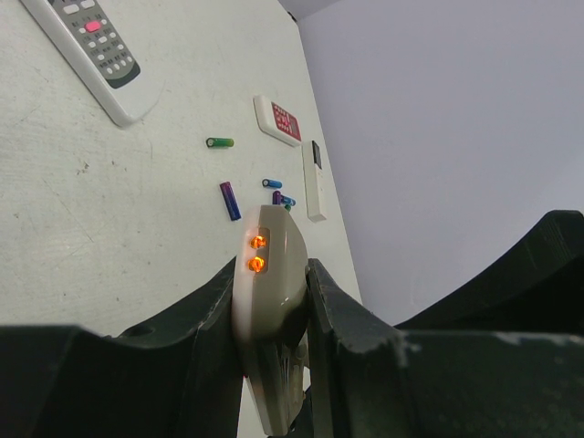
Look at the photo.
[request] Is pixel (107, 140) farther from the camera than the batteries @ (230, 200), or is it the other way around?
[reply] It's the batteries @ (230, 200).
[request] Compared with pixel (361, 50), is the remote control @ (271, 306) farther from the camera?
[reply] no
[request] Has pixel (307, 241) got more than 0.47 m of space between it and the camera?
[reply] yes
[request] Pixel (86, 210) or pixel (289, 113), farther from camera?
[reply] pixel (289, 113)
